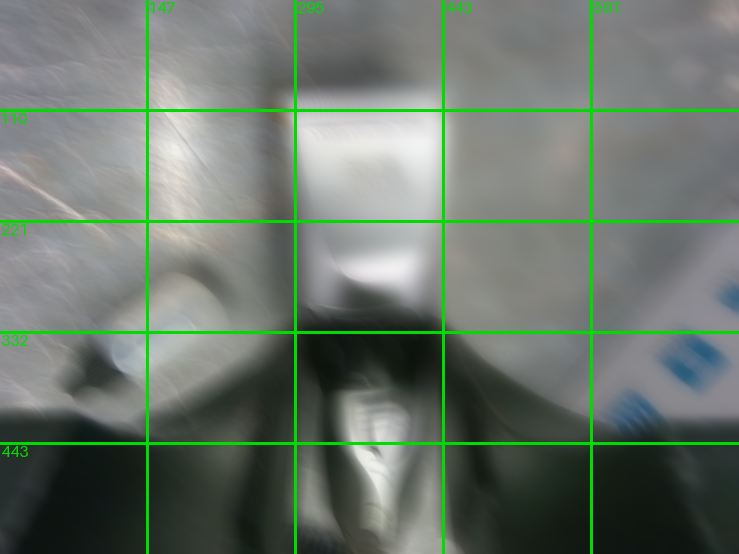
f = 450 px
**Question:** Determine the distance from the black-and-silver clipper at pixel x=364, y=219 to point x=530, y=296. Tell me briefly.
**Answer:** 3.5in or so.

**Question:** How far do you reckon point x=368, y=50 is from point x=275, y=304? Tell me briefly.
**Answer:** Around 3.4in, point to point.

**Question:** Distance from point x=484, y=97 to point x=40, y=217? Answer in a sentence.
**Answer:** That's roughly 5.4in.

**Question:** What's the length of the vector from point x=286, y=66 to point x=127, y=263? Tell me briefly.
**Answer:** Around 3.1in, point to point.

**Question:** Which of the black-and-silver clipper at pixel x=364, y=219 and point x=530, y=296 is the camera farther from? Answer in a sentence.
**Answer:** Point x=530, y=296 is further.

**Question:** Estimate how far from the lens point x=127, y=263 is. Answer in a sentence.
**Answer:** The depth is 5.5in.

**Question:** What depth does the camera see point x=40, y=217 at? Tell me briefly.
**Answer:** Roughly 5.1in.

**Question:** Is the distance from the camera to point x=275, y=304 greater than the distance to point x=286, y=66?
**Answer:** yes

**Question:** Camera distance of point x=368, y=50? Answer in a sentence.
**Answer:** That's 5.0in.

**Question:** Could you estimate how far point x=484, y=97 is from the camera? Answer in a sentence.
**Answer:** It's roughly 5.4in from the lens.

